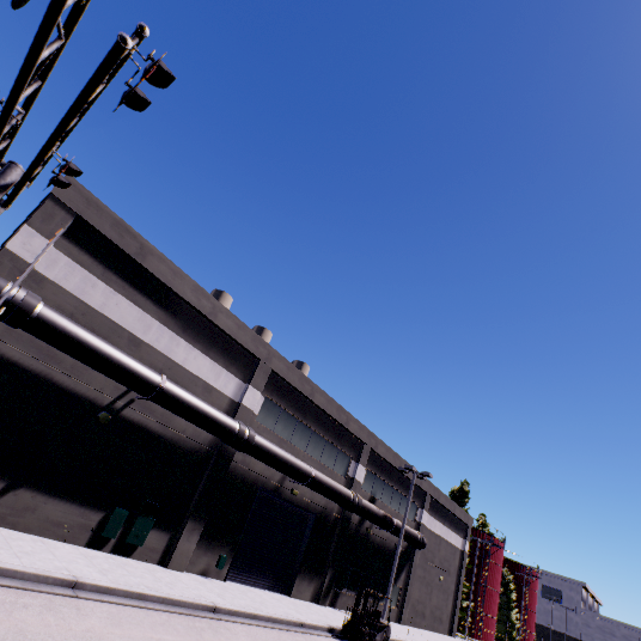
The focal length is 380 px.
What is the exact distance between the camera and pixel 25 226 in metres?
12.3

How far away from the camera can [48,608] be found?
25.1 ft

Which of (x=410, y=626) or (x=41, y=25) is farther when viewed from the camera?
(x=410, y=626)

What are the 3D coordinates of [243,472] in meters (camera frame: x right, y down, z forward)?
(-3.84, 7.63, 18.28)

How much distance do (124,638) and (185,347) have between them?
35.1ft

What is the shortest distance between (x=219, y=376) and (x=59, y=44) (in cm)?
1342

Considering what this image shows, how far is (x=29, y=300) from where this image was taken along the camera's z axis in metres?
11.1

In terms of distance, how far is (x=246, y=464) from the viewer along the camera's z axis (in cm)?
1850

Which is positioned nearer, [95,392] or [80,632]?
[80,632]

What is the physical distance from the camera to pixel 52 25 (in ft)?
17.9

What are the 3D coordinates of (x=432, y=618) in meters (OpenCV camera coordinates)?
(9.66, 26.01, 31.97)

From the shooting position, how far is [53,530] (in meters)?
12.0

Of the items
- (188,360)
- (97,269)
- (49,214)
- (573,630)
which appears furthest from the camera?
(573,630)

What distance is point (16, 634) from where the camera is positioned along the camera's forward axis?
6.17 meters

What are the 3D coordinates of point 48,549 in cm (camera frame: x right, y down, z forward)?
(-829, 701, 1078)

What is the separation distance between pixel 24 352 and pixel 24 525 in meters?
5.62

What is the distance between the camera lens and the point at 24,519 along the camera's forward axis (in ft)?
37.7

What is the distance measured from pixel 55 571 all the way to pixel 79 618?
2.16 meters

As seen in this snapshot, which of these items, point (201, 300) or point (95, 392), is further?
point (201, 300)

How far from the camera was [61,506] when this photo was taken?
40.4 feet

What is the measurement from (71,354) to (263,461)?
31.9ft

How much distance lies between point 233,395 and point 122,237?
27.9ft

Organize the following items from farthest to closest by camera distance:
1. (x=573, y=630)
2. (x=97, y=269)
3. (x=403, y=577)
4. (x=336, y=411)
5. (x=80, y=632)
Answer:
(x=573, y=630)
(x=403, y=577)
(x=336, y=411)
(x=97, y=269)
(x=80, y=632)
